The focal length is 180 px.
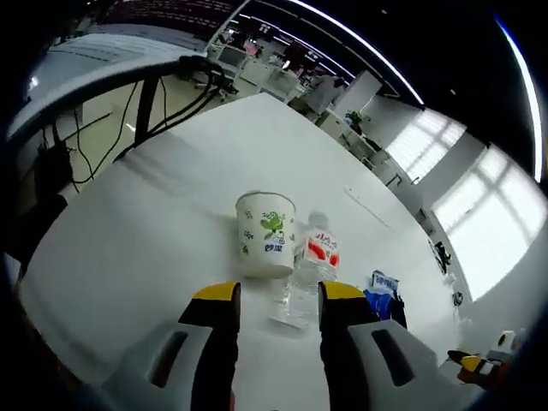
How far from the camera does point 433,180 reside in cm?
244.6

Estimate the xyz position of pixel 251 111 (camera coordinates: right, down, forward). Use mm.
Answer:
(-94, -303, 536)

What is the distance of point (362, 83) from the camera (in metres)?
4.439

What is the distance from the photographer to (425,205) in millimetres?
2431

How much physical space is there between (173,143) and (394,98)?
22.617 ft

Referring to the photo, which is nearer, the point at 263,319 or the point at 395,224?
the point at 263,319

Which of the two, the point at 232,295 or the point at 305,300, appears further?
the point at 305,300

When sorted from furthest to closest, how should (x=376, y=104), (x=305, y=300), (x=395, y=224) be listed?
(x=376, y=104) → (x=395, y=224) → (x=305, y=300)

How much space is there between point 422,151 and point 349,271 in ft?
14.114

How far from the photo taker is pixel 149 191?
18.0cm

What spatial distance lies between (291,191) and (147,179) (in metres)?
0.258

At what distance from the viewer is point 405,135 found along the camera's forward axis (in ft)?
12.027

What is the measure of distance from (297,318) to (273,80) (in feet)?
8.874

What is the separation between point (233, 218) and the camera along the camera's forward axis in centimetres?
23.4

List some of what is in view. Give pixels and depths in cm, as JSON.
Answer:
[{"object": "blue packet", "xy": [379, 300], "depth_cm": 23.9}, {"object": "white table", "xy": [153, 206], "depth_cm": 17.4}, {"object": "red label", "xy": [319, 251], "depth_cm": 20.0}]

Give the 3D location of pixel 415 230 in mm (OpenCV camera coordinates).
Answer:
(907, 180, 946)

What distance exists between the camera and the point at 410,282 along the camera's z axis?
0.430 metres

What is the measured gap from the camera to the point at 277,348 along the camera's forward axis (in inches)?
5.77
